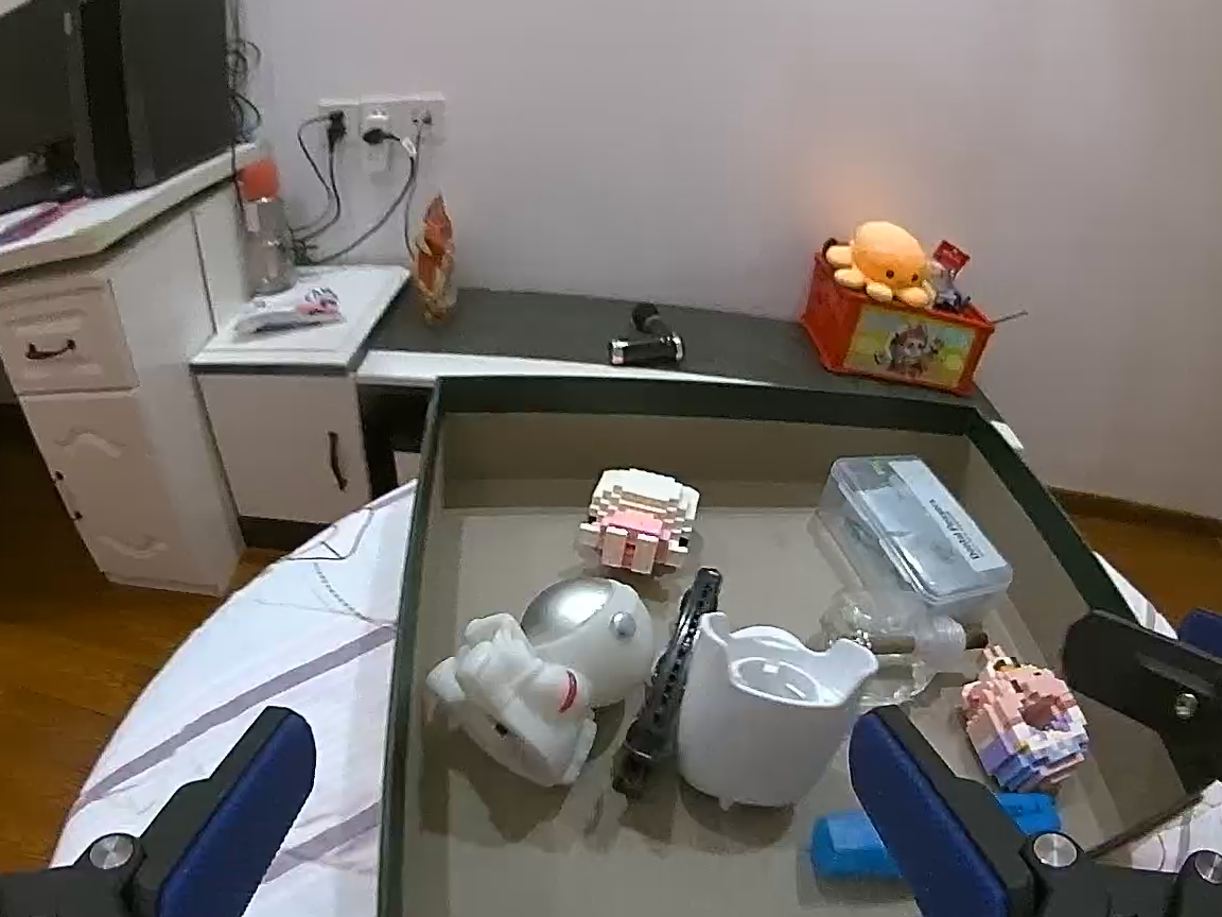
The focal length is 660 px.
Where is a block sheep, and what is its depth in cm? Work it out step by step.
Pixel: (646, 516)
Opposite edges: (587, 512), (691, 534)
Apparent span = sqrt((691 - 587)^2 + (534 - 512)^2) = 106 px
Physical span ≈ 4.3 cm
Distance = focal length * physical span / apparent span = 660 * 4.3 / 106 = 26.8 cm
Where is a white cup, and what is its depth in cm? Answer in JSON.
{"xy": [763, 707], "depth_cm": 17.0}
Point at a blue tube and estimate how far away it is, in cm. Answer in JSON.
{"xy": [848, 845], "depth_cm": 16.8}
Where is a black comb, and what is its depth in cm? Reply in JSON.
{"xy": [667, 675], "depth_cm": 20.3}
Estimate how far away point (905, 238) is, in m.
0.948
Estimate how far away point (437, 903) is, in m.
0.164
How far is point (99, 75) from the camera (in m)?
0.615
